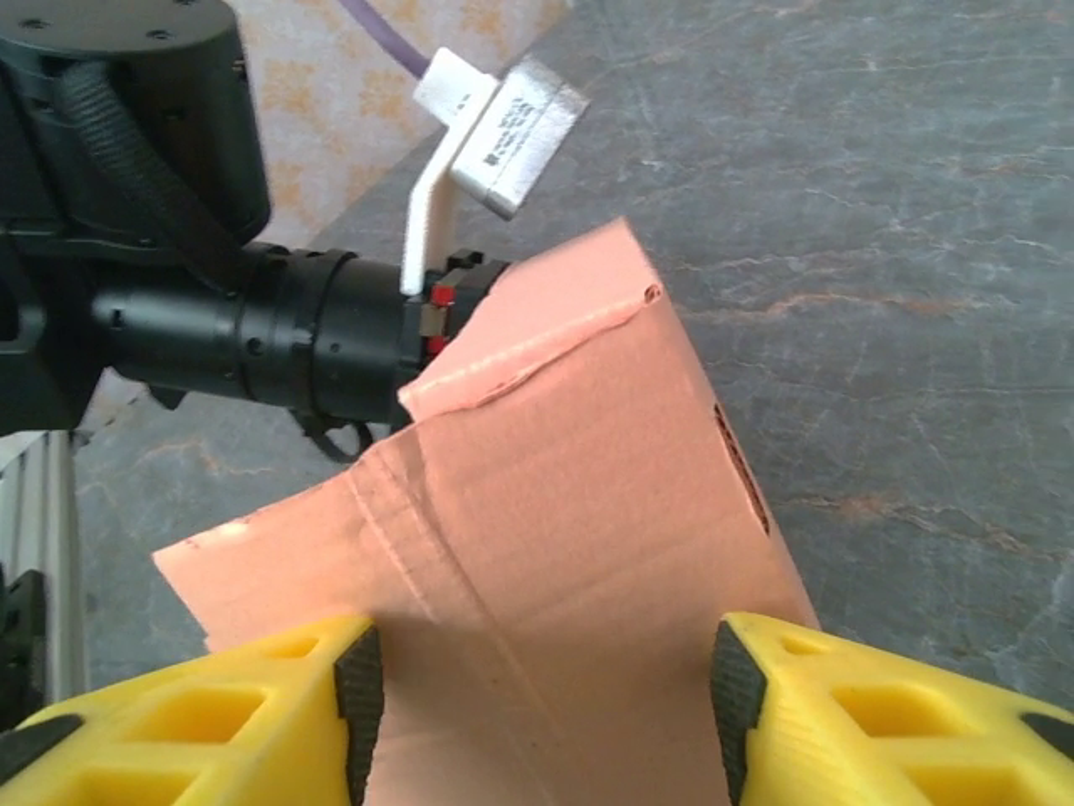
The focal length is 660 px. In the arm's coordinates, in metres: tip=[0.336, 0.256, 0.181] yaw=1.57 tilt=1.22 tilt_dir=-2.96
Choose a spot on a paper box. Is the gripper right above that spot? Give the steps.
Paper box: at (571, 487)
Going straight down, the gripper lands at: (546, 644)
Gap right in the picture ≈ 0.012 m
Gap up in the picture ≈ 0.013 m
Picture right, in the arm's axes = (cos(yaw), sin(yaw)) = (cos(1.57), sin(1.57)) = (0.001, 1.000)
Picture up, in the arm's axes = (-sin(yaw), cos(yaw)) = (-1.000, 0.001)
Move = gap right × picture right + gap up × picture up = 0.012 × (0.001, 1.000) + 0.013 × (-1.000, 0.001) = (-0.013, 0.012) m
New position = tip + move = (0.336, 0.256) + (-0.013, 0.012) = (0.323, 0.268) m
Distance to move = √((-0.013)² + 0.012²) = 0.018 m
Lined up (within 0.02 m)? 0.018 < 0.02, so yes
